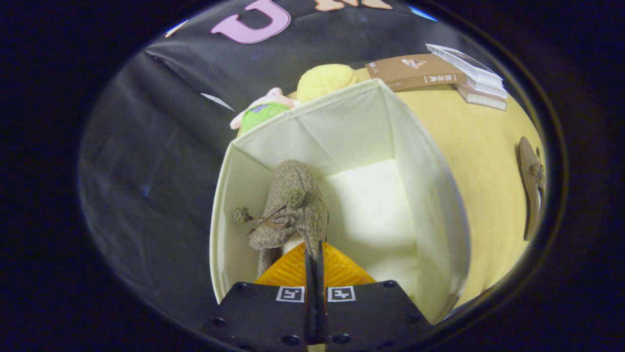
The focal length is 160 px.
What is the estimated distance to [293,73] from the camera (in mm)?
581

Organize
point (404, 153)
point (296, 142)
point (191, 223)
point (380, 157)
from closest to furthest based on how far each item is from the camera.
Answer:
point (404, 153) < point (296, 142) < point (380, 157) < point (191, 223)

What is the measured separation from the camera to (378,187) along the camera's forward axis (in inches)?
9.38

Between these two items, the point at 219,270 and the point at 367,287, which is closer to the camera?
the point at 367,287

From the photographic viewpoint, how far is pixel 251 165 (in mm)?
212

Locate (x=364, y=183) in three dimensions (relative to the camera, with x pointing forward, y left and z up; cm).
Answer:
(25.1, -7.7, -0.2)

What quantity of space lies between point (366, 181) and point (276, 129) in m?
0.164

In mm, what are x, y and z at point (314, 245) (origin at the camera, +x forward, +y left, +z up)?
(125, 2, -61)

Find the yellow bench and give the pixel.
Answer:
(484, 161)

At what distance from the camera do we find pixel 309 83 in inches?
12.04

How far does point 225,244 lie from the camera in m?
0.134

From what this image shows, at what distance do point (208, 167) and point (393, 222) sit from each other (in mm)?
697

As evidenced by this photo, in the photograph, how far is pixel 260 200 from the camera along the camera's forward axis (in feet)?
0.686

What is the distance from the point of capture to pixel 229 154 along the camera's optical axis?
0.179 meters

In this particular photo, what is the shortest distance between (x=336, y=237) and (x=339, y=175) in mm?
120

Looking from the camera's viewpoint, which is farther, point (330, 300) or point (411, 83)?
point (411, 83)

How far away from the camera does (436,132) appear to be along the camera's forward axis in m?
0.239

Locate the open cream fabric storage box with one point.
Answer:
[429, 195]

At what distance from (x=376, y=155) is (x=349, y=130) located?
0.241ft
